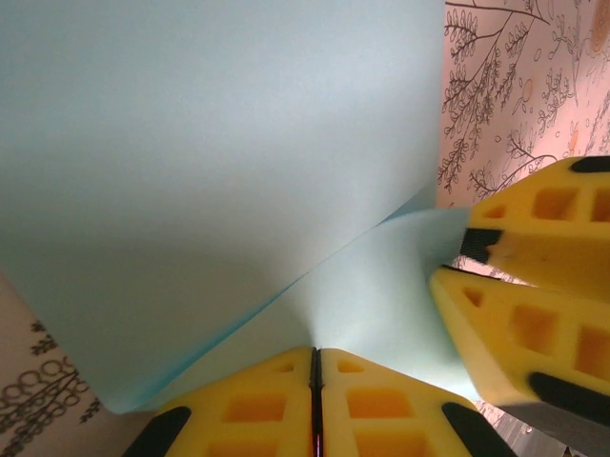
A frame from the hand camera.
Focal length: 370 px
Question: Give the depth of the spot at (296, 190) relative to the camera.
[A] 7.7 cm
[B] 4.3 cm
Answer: [A] 7.7 cm

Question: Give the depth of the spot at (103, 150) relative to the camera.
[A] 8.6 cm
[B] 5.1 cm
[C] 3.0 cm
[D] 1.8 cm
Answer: [B] 5.1 cm

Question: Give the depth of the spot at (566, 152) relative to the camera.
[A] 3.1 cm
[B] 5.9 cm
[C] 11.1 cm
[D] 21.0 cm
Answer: [D] 21.0 cm

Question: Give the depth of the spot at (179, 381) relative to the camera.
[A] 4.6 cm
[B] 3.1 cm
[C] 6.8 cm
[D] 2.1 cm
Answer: [C] 6.8 cm

